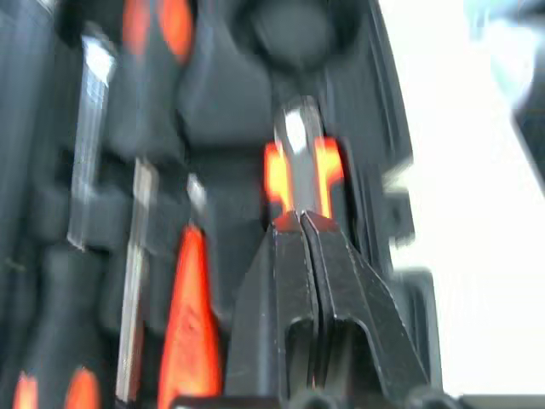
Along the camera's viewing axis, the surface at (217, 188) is 0.12 meters out.
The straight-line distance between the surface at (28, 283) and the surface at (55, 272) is 0.01 meters.
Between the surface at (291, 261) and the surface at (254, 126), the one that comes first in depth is the surface at (291, 261).
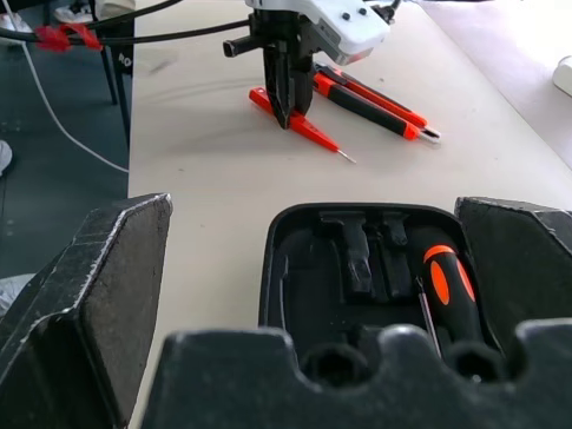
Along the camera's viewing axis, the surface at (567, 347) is 0.05 meters out.
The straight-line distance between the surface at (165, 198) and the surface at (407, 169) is 0.30 meters.
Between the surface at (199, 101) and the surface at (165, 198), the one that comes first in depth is the surface at (165, 198).
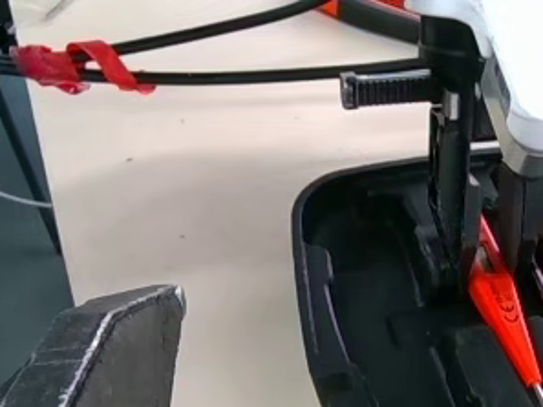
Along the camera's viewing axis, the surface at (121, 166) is 0.36 meters out.
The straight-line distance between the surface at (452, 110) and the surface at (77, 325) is 0.19 meters.
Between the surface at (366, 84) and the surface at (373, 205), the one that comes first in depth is the surface at (366, 84).
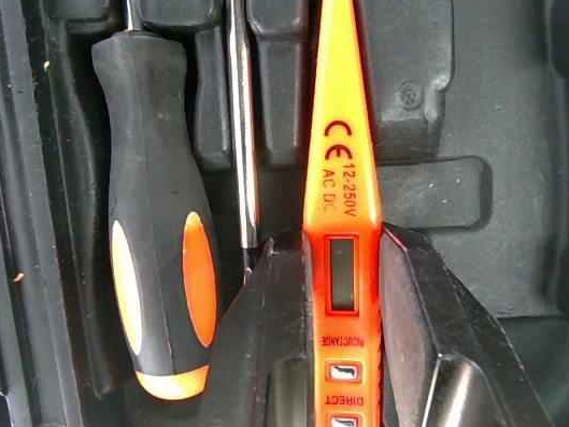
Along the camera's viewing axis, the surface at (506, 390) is 0.05 meters out.
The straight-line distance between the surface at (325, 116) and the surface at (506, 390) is 0.06 meters.
